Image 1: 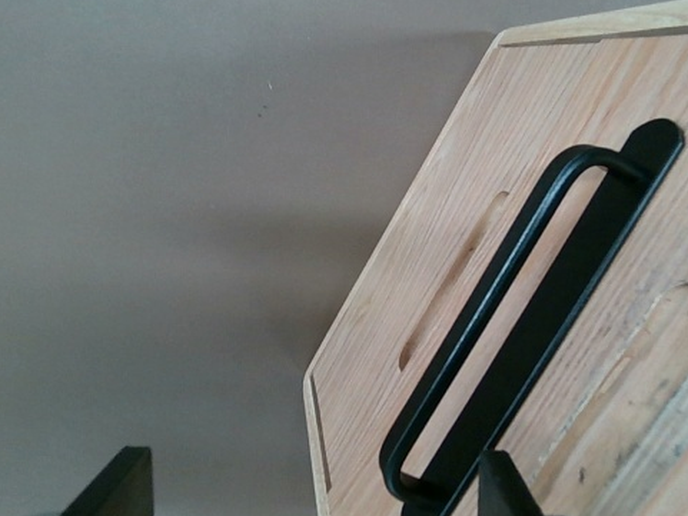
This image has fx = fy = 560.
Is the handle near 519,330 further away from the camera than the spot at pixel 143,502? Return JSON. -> {"value": true}
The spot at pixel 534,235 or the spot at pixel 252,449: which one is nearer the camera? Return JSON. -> {"value": "spot at pixel 534,235"}
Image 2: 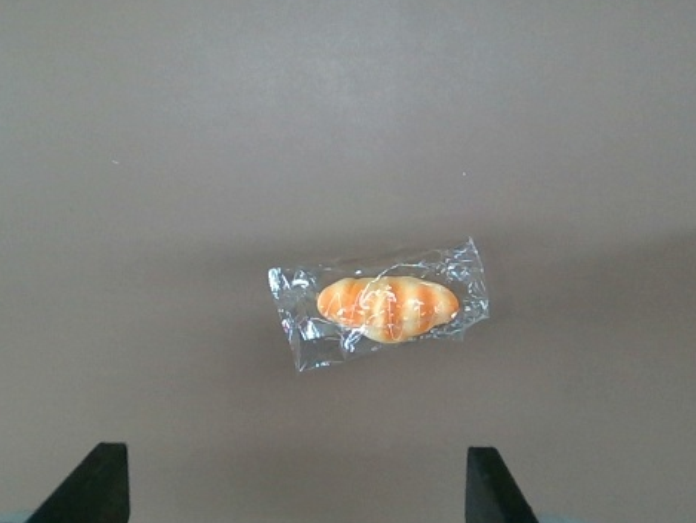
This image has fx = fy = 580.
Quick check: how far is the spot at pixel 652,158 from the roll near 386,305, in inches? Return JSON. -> {"value_in": 11.3}
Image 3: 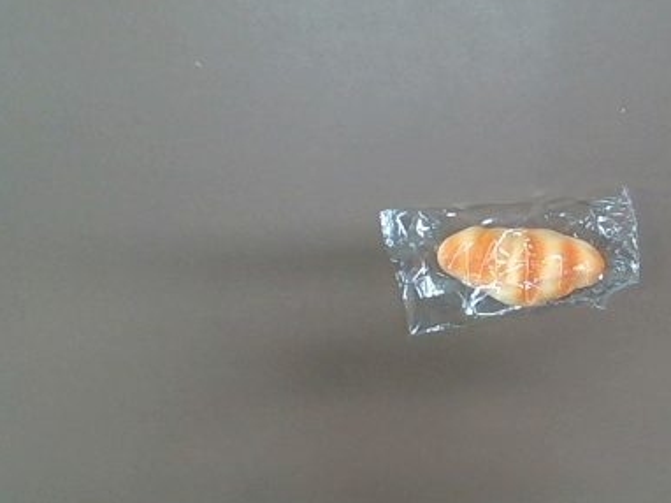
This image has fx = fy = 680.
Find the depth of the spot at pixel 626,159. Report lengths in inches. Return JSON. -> {"value_in": 20.8}
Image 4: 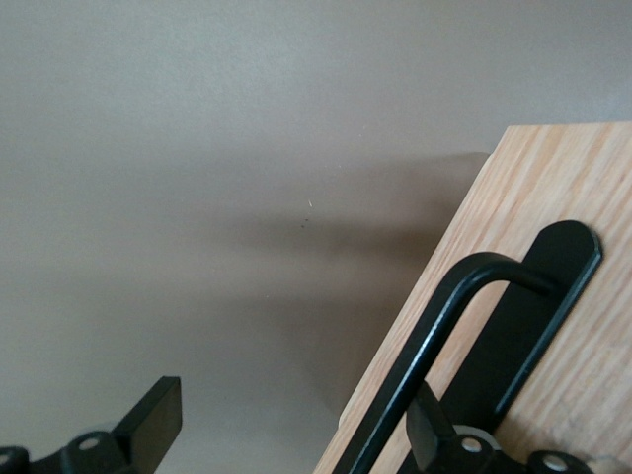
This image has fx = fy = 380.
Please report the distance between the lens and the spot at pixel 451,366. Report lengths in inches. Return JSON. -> {"value_in": 6.9}
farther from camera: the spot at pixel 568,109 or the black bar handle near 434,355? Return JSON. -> {"value": "spot at pixel 568,109"}
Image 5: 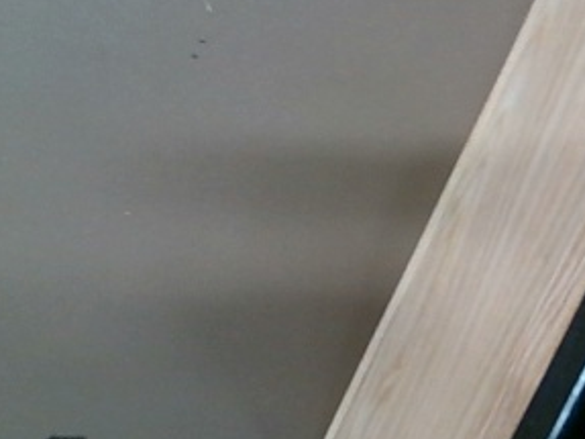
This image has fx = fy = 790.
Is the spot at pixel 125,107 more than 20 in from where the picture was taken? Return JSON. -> {"value": false}
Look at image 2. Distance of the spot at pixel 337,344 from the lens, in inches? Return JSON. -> {"value_in": 22.6}
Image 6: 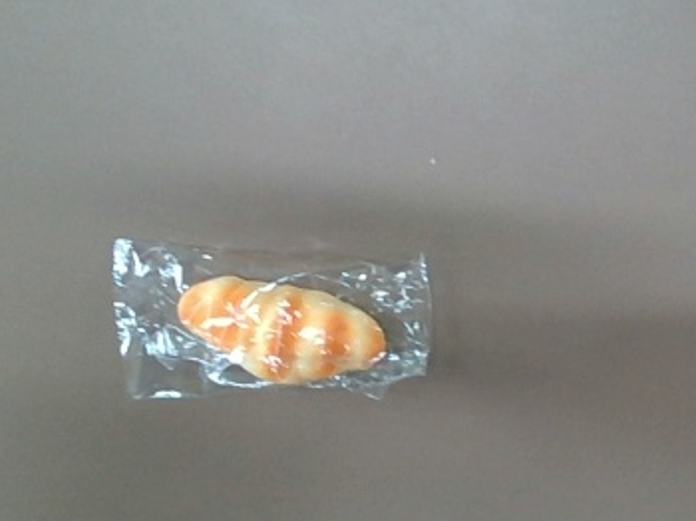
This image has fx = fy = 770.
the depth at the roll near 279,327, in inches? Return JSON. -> {"value_in": 19.3}
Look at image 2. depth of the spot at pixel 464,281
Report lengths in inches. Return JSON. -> {"value_in": 22.1}
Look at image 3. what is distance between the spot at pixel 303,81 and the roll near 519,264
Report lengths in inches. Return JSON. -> {"value_in": 8.7}
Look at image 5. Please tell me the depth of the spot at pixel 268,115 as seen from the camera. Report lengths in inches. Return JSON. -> {"value_in": 14.7}
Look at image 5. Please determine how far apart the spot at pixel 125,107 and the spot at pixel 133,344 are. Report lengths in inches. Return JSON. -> {"value_in": 4.7}
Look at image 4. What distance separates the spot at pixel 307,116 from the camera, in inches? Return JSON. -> {"value_in": 13.8}
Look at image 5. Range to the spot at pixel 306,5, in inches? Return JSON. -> {"value_in": 14.1}
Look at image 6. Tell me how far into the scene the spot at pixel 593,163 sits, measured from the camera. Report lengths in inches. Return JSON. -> {"value_in": 19.3}
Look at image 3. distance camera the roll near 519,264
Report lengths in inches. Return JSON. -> {"value_in": 20.5}
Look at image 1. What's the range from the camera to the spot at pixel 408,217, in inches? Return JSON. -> {"value_in": 17.2}
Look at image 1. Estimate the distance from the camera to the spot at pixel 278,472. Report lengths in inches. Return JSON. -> {"value_in": 21.3}
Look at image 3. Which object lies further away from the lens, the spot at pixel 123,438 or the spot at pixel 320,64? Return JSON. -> {"value": "spot at pixel 123,438"}
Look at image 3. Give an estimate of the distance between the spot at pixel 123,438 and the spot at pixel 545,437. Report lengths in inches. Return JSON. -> {"value_in": 14.7}
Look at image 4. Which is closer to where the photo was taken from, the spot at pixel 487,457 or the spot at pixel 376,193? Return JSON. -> {"value": "spot at pixel 487,457"}
